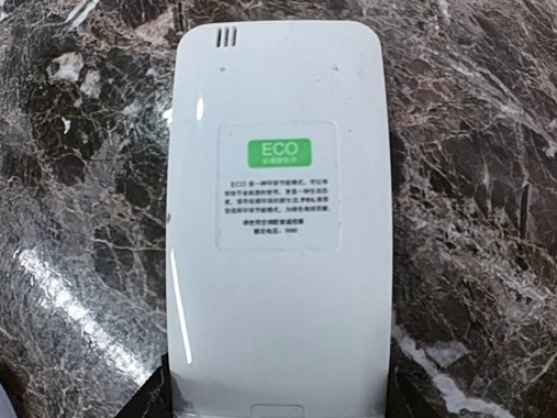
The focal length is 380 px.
The depth at the surface at x=275, y=207 is 8.6 centimeters.
Measured in 3D, the distance from the surface at x=436, y=224 to the surface at x=310, y=330 is 4.8 centimeters.
The estimated depth of the surface at x=490, y=65 from the camera is 10.4 centimeters.
The surface at x=53, y=229 has a depth from the camera of 10.8 centimeters.
